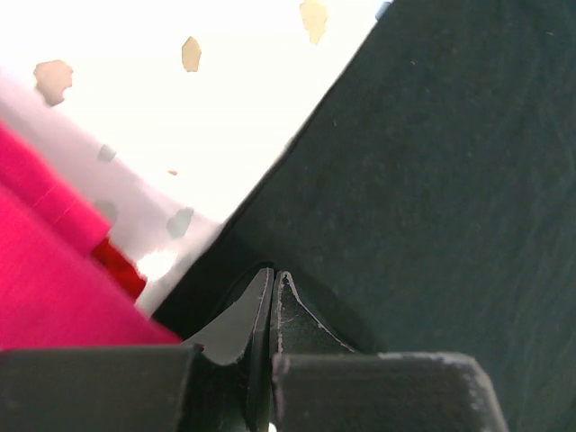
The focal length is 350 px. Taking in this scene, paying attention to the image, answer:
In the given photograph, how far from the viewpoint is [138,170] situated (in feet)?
0.479

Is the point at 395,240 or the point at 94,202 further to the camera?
the point at 395,240

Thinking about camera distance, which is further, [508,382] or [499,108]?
[508,382]

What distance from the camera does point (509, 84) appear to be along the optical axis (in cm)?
22.4

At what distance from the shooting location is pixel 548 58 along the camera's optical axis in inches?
9.12

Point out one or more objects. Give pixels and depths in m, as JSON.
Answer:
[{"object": "red t-shirt", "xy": [118, 267], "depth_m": 0.137}]

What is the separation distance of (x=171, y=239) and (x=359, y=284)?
0.121 m

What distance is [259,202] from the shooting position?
0.574ft

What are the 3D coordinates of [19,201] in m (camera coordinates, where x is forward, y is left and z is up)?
(0.093, 0.074, 0.005)

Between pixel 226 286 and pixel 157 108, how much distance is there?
3.63 inches

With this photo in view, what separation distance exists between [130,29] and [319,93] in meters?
0.084

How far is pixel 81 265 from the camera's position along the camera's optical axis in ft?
0.329

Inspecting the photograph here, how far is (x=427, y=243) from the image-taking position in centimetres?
24.0

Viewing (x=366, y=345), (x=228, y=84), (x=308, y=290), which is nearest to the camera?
(x=228, y=84)

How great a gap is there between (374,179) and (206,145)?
0.321 ft

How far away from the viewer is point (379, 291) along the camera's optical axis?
23.5cm

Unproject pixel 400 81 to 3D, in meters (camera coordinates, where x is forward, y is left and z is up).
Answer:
(0.187, -0.057, 0.074)

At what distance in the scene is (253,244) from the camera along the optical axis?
7.13 inches
